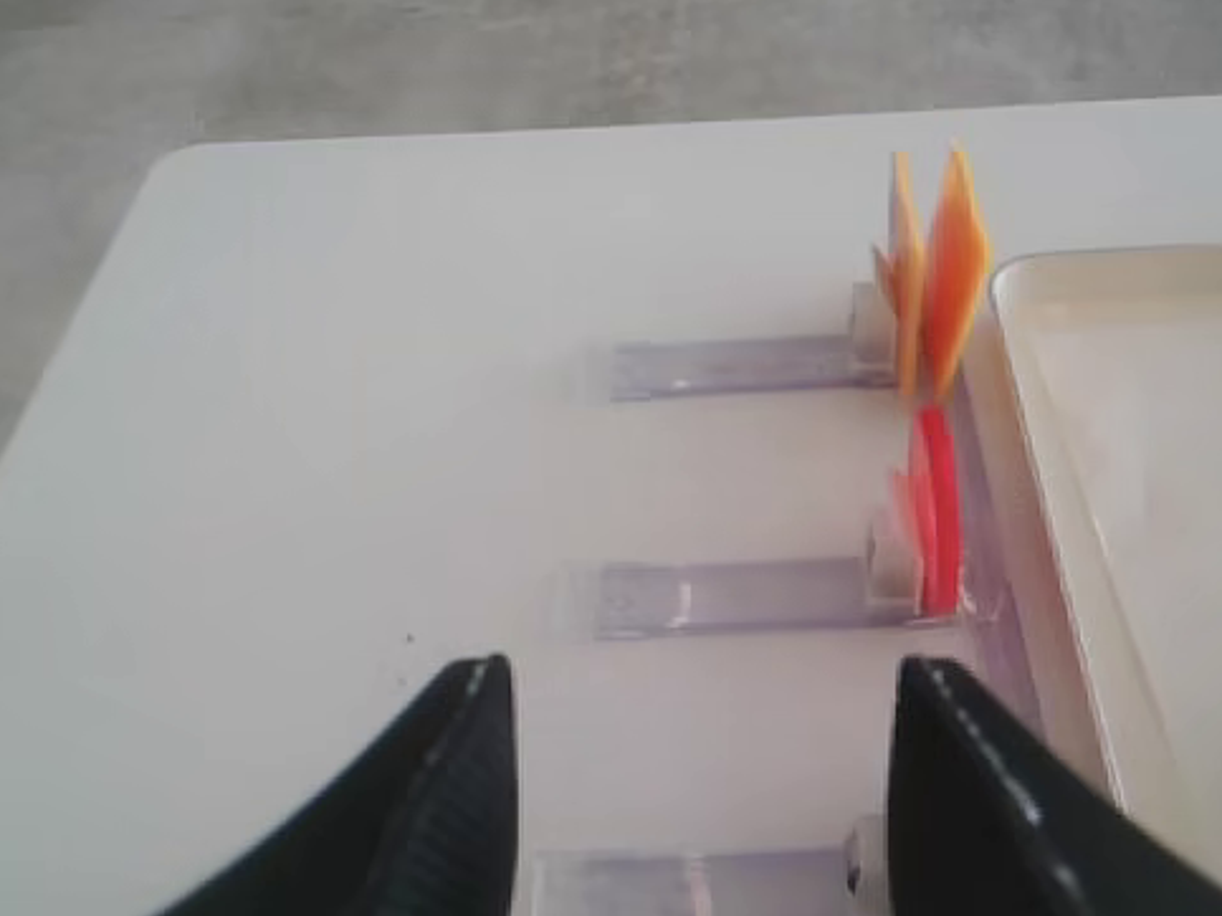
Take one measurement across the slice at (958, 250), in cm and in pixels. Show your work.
True size: about 10.5 cm
Edges: (945, 399), (967, 162)
Size in pixels = sqrt((967 - 945)^2 + (399 - 162)^2) = 238 px
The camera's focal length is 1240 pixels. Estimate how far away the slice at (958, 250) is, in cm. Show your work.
Distance = focal length * true size / size in pixels = 1240 * 10.5 / 238 = 54.7 cm
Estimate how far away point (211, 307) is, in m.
0.65
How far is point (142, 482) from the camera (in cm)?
57.0
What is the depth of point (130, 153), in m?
2.14
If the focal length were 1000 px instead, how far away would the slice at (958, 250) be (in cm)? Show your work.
Distance = focal length * true size / size in pixels = 1000 * 10.5 / 238 = 44.1 cm
